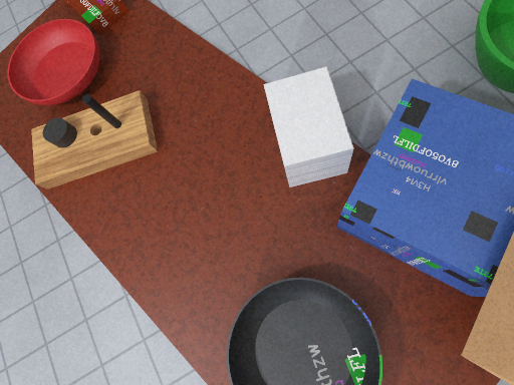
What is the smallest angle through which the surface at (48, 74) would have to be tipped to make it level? 0°
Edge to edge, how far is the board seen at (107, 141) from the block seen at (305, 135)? 4 inches
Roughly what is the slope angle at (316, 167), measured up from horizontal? 90°
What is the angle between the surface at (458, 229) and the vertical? 90°
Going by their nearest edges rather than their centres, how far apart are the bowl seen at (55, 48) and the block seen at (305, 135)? 7 inches
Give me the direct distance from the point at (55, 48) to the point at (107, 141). 6 inches
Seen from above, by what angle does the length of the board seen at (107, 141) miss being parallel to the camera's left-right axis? 16°
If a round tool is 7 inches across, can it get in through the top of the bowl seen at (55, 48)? no
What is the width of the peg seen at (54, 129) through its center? 1 inch
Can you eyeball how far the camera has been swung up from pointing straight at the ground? 19°
